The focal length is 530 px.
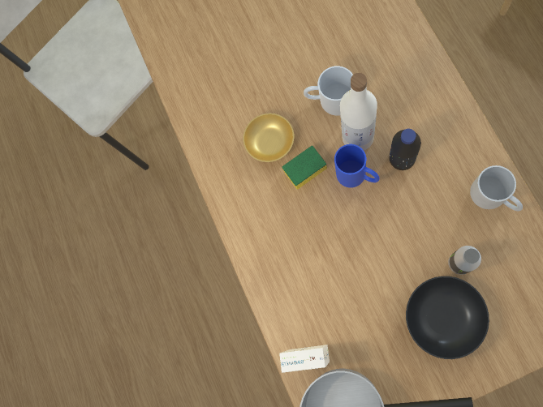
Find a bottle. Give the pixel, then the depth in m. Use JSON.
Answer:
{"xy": [464, 260], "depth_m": 1.057}

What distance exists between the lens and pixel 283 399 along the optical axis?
2.06 m

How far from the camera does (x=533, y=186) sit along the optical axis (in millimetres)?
2088

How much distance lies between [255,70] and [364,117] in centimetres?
39.3

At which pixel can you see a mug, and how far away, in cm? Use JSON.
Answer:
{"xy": [331, 88], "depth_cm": 129.9}

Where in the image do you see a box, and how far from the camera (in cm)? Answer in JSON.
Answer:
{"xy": [304, 358], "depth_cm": 101.1}

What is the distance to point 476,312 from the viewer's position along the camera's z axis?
1118mm

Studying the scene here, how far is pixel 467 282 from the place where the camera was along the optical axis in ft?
3.78

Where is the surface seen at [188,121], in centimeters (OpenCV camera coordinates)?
(-20.5, -20.5, 134.2)

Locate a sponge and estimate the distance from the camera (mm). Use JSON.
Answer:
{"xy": [304, 167], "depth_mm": 1229}

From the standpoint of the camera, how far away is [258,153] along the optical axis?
4.210 feet

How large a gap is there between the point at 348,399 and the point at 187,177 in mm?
1404

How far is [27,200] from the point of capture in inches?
95.07

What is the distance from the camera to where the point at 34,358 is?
7.378ft

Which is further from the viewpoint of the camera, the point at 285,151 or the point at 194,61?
the point at 194,61

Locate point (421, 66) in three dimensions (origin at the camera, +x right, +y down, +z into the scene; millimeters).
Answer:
(364, -334, 1280)

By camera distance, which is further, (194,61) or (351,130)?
(194,61)

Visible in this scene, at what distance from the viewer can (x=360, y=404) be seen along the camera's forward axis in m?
1.13

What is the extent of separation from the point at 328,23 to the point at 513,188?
1.997 feet

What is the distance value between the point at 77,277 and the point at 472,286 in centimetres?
172.4
